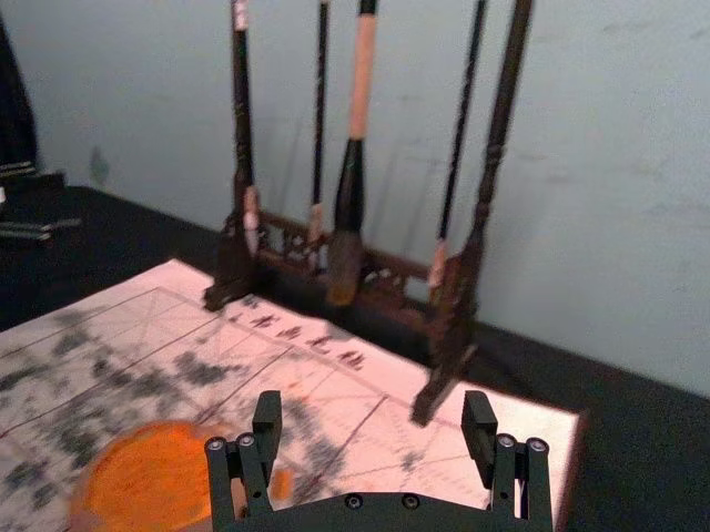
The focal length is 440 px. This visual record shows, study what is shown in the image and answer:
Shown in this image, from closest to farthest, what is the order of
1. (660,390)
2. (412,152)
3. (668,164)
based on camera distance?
(668,164) → (660,390) → (412,152)

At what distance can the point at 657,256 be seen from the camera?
369 millimetres

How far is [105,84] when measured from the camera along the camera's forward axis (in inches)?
27.53

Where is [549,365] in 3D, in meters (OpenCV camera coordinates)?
(0.183, 0.092, 0.404)

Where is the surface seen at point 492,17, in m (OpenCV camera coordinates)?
(0.122, -0.218, 0.378)

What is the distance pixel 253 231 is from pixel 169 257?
0.192 meters

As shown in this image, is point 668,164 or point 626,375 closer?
point 668,164

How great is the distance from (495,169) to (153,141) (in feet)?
1.906

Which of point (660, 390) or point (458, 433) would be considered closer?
point (458, 433)

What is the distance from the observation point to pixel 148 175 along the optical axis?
0.715 m

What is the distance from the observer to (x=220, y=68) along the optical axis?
1.851 ft

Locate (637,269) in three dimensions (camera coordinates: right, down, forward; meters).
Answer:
(0.250, 0.003, 0.380)

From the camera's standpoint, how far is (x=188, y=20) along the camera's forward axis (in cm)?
56.8

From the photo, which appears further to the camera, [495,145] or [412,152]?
[412,152]

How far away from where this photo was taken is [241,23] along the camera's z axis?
357 mm

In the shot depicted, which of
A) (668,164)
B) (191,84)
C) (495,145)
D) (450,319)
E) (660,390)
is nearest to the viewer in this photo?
(495,145)

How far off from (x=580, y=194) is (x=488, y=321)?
0.523ft

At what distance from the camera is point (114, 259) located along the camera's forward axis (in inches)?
22.01

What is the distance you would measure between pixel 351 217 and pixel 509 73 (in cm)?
15.0

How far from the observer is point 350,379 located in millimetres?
373

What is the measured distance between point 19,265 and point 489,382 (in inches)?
21.95

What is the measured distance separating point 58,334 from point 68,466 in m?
0.170

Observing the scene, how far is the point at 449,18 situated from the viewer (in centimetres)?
39.7
